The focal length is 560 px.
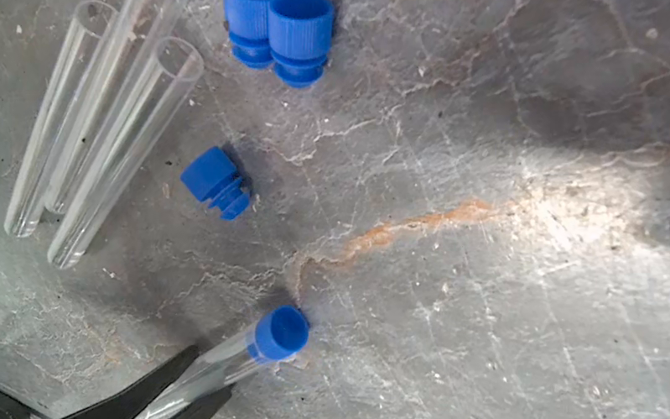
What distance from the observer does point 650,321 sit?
12.4 cm

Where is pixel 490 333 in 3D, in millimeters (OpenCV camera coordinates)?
(44, 32, 154)

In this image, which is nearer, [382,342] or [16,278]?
[382,342]

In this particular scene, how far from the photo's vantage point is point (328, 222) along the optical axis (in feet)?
0.579

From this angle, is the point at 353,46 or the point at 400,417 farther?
the point at 400,417

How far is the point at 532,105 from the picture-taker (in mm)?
121

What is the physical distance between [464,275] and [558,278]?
26mm

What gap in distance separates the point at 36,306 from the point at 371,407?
0.235m

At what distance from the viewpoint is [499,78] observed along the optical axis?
124 millimetres

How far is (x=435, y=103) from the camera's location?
0.137 metres

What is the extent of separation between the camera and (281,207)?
187mm

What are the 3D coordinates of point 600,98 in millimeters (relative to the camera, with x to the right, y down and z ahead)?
(56, -22, 112)

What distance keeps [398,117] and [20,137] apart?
8.19 inches

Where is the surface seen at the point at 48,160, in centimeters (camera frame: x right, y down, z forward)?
(-12.6, -2.1, 27.0)

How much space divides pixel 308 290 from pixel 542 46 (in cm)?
11.2

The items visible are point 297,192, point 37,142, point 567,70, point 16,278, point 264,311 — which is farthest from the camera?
point 16,278

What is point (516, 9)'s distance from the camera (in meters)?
0.115

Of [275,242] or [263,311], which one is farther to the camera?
[263,311]

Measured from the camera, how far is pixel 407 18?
5.20 inches

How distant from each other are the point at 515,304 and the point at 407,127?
2.04 inches

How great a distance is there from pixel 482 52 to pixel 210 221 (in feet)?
0.407

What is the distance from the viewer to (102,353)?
319 mm

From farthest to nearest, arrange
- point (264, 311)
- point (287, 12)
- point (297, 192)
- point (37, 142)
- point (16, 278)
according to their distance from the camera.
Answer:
point (16, 278), point (37, 142), point (264, 311), point (297, 192), point (287, 12)
